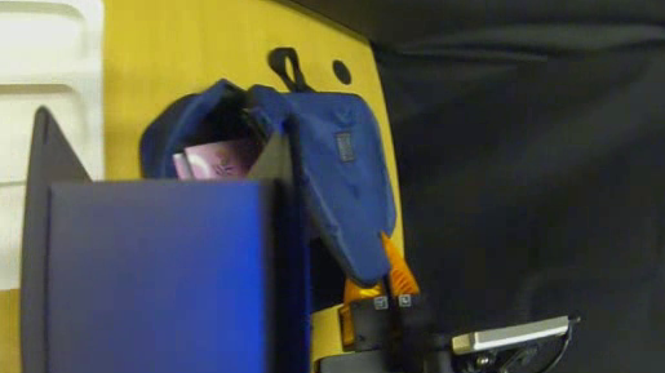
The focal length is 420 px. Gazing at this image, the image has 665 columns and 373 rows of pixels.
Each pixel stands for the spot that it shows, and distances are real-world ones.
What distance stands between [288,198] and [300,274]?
15mm

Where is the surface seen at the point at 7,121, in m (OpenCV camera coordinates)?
(-0.192, -0.052, 0.192)

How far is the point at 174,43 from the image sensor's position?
48.6 centimetres

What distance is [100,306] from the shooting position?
56 mm

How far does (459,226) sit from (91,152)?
997 mm

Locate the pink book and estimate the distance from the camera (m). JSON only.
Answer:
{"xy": [214, 159], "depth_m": 0.461}

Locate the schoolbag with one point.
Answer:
(337,165)

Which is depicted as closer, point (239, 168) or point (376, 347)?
point (376, 347)

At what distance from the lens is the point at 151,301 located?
0.059m

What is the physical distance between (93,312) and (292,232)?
0.036 metres

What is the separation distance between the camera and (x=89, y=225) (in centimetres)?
6.0

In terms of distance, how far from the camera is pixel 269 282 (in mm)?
68

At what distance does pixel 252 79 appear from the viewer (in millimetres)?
591

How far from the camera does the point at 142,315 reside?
58 mm

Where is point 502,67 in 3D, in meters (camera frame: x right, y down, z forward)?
(0.307, -0.224, 0.639)

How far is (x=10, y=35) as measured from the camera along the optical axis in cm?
18.6

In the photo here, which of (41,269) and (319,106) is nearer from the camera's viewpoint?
(41,269)

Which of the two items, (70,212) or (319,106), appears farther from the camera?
(319,106)

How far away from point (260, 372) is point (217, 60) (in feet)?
1.821
